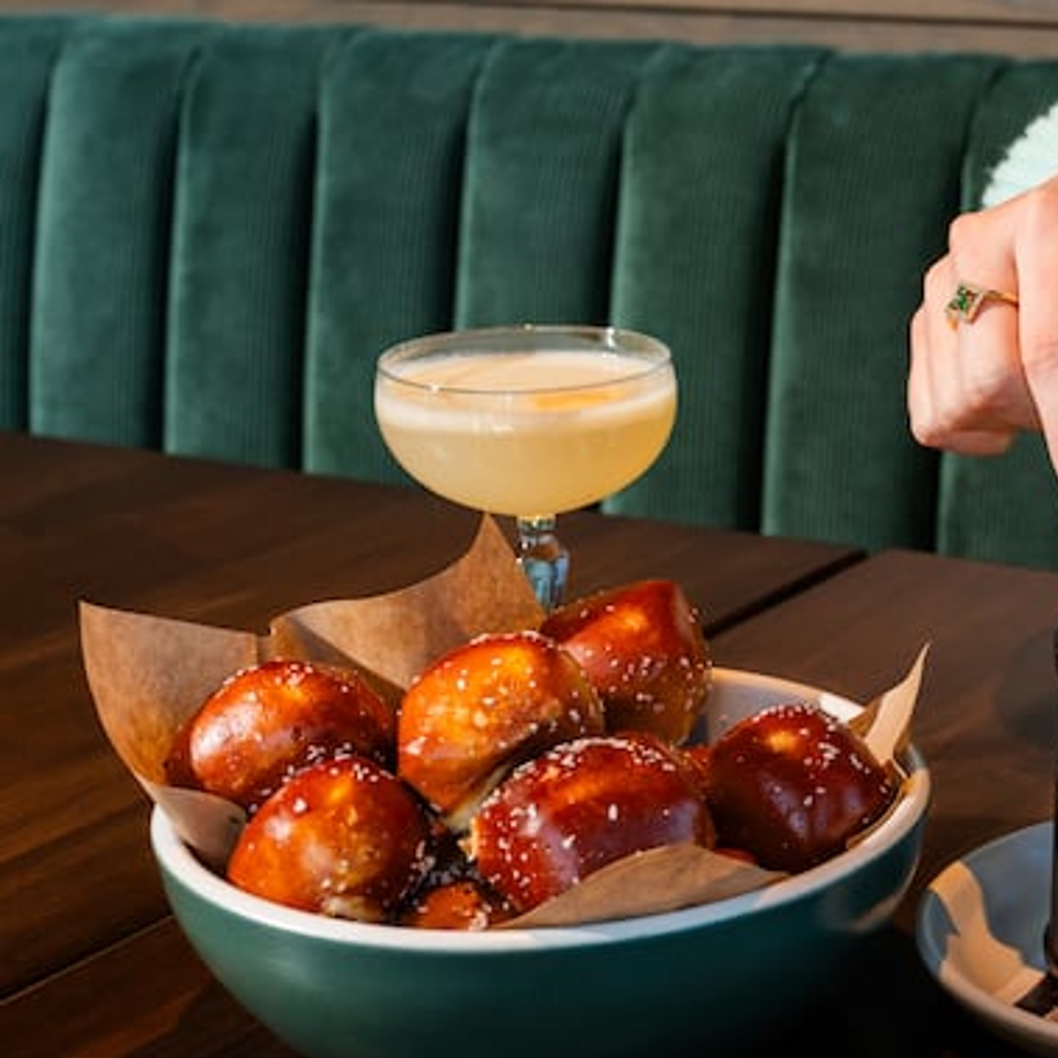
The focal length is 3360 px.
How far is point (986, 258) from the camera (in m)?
1.15
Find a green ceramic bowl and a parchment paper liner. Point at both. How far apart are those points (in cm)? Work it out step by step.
Green ceramic bowl: pixel (554, 975), depth ≈ 78.3 cm
Parchment paper liner: pixel (392, 660), depth ≈ 92.6 cm
Offset across the image ≈ 9.2 cm
Depth offset = 92.6 - 78.3 = 14.3 cm
Straight-line distance = sqrt(offset across the image^2 + depth offset^2) = sqrt(9.2^2 + 14.3^2) = 17.0 cm
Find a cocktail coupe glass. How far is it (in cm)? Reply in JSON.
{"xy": [529, 425], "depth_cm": 123.0}
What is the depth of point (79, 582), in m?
1.29
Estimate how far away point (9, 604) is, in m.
1.26
